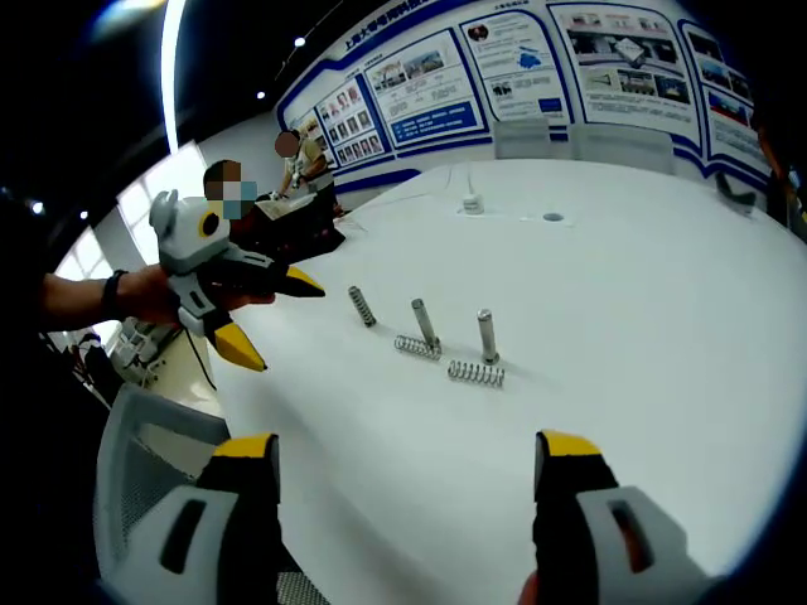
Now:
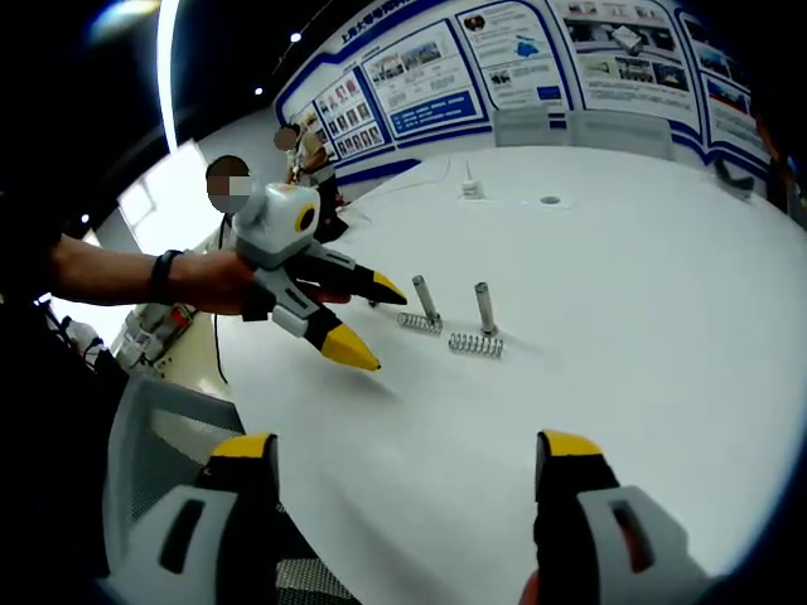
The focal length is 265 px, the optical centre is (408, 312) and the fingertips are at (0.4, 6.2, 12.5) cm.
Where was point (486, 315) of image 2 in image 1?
[488, 343]
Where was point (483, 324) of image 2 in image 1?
[484, 351]
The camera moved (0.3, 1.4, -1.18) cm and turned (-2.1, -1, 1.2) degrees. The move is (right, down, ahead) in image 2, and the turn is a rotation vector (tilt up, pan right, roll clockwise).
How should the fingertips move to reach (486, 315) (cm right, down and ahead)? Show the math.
Match in image 1: (488, 343)
Lens distortion: small
Corrected for the turn = (488, 343) rotated by (2.1, 1, -1.2) degrees = (493, 332)
Shift in y = 332 − 315 = 17 px
Pixels from centre = 332 − 312 = 20 px
Depth = (focal length × move down − pixels from centre × move ahead) / shift = (265 × 1.4 − 20 × (-1.18)) / 17 = (371 − (-23.6)) / 17 = 394.6 / 17 = 23.2 cm
Right of the camera ≈ 7.0 cm
Down from the camera ≈ 0.3 cm
From the fingertips = (right, down, depth) − fingertips = (7.0, 0.3, 23.2) − (0.4, 6.2, 12.5) = (6.6, -5.9, 10.7) cm
Between the fingers? no
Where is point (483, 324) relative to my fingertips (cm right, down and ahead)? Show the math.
Match in image 1: (484, 351)
Lens distortion: small
Corrected for the turn = (484, 351) rotated by (2.1, 1, -1.2) degrees = (489, 340)
Shift in y = 340 − 324 = 16 px
Pixels from centre = 340 − 312 = 28 px
Depth = (focal length × move down − pixels from centre × move ahead) / shift = (265 × 1.4 − 28 × (-1.18)) / 16 = (371 − (-33.04)) / 16 = 404.04 / 16 = 25.3 cm
Right of the camera ≈ 7.4 cm
Down from the camera ≈ 1.2 cm
From the fingertips = (right, down, depth) − fingertips = (7.4, 1.2, 25.3) − (0.4, 6.2, 12.5) = (7.0, -5.0, 12.8) cm
Between the fingers? no
